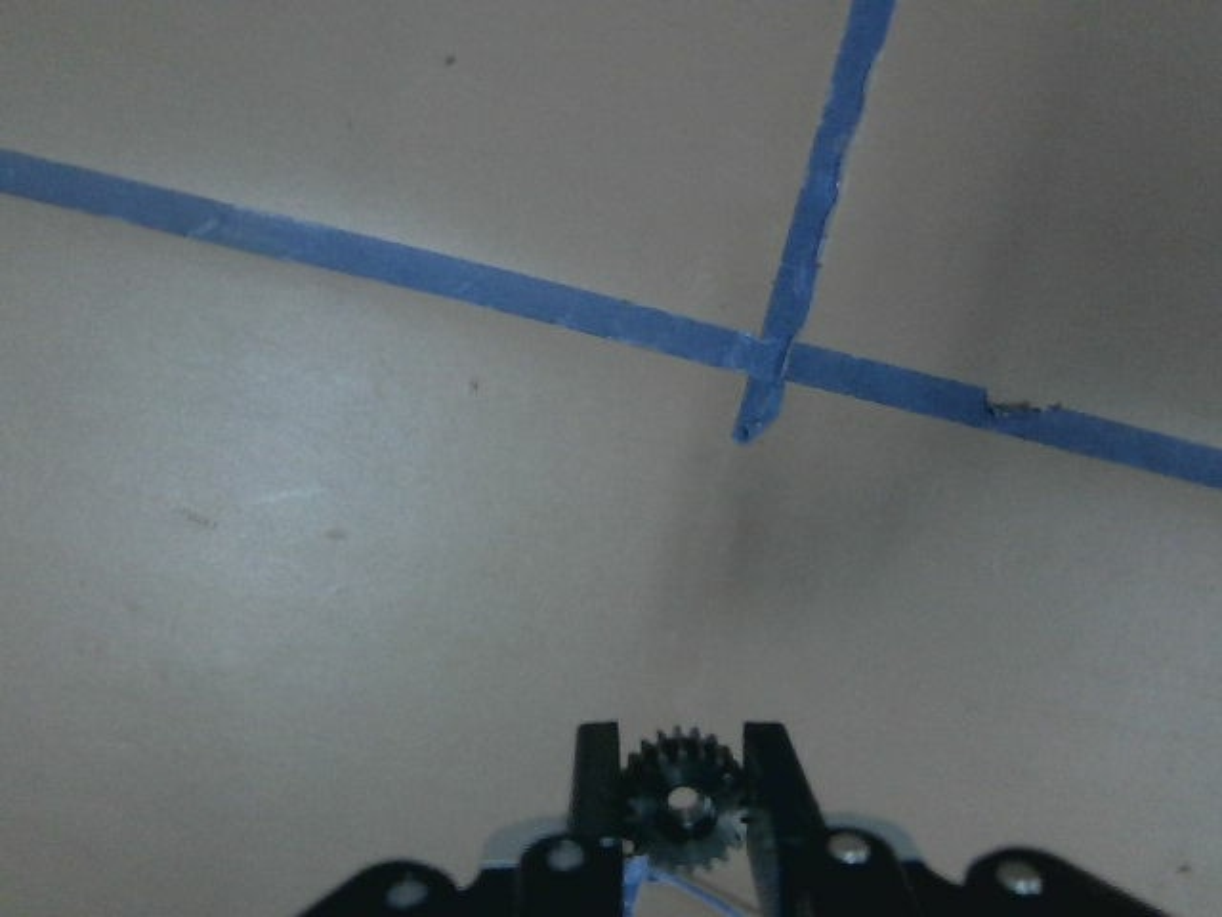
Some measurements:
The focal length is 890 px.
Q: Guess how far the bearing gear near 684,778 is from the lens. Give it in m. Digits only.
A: 0.14
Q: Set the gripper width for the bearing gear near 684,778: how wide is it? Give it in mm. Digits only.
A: 18
